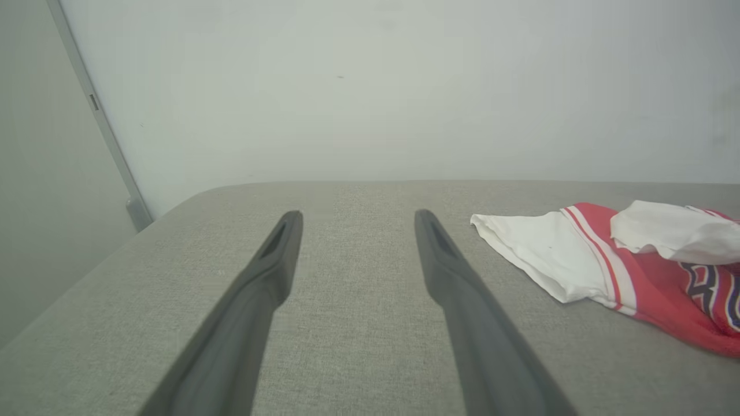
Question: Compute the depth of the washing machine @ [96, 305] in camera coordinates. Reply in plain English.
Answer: This photo doesn't show any washing machine.

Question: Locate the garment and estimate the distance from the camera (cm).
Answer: [607, 260], 25.9cm

